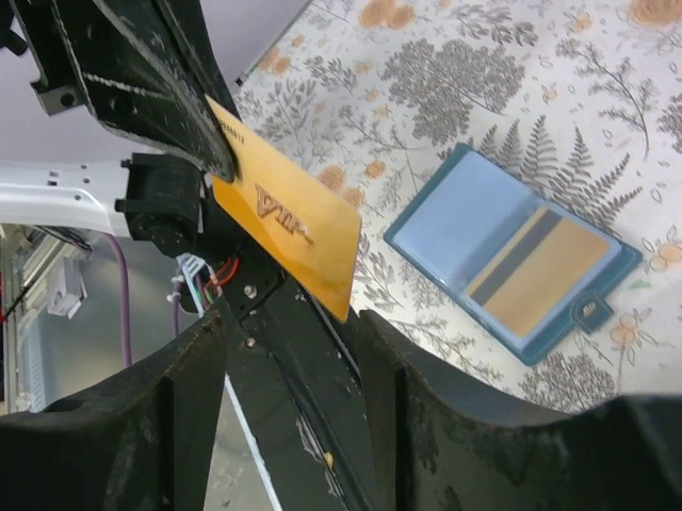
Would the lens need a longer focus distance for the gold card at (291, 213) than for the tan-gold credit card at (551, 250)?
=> no
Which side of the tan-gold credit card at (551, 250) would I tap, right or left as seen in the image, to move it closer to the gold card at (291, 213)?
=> right
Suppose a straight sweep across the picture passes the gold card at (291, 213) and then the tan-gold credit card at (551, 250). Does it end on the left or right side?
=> right
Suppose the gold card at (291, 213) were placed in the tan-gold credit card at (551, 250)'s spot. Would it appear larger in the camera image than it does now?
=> no
